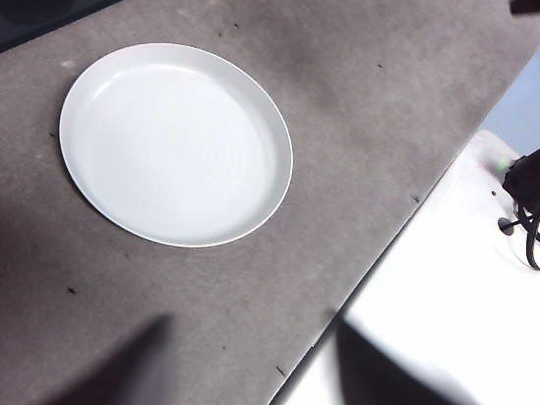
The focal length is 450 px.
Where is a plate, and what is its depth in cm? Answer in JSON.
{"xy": [175, 142], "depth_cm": 37.1}
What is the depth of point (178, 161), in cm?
36.6
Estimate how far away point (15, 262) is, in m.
0.300
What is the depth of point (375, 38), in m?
0.514
